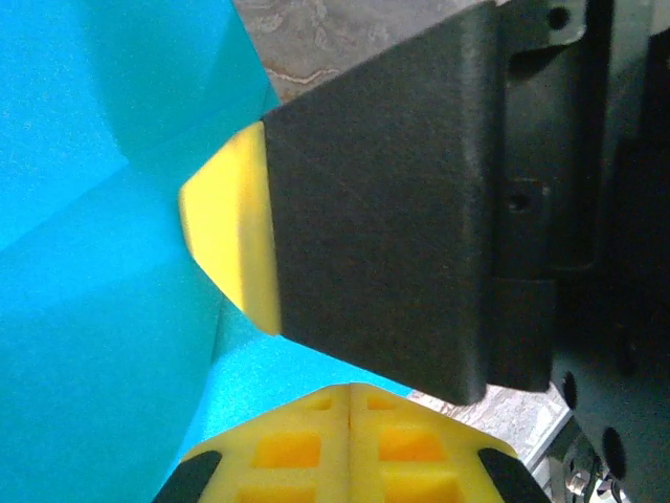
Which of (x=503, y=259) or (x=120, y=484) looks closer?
(x=503, y=259)

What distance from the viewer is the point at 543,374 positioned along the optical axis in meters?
0.07

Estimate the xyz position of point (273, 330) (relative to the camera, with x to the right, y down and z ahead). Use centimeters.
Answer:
(-1.1, 1.3, 7.0)

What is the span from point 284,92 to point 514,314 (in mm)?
77

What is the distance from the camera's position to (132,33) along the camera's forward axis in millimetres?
83

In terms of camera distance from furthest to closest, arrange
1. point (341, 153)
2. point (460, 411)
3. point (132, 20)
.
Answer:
1. point (460, 411)
2. point (132, 20)
3. point (341, 153)

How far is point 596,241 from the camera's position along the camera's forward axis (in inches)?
2.37

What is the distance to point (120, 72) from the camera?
83 mm

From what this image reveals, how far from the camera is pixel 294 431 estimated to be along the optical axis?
7.1 cm

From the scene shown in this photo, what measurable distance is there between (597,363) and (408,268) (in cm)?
3.0

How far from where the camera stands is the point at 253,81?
0.10 metres

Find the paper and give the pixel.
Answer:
[94, 314]

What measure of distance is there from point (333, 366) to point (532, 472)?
0.20 m

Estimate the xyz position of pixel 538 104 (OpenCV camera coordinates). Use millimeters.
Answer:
(30, -22, 61)

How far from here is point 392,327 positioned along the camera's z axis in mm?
64

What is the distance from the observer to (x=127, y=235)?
0.295 feet

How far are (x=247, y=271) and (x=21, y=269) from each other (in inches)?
1.90

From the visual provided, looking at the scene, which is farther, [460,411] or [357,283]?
[460,411]
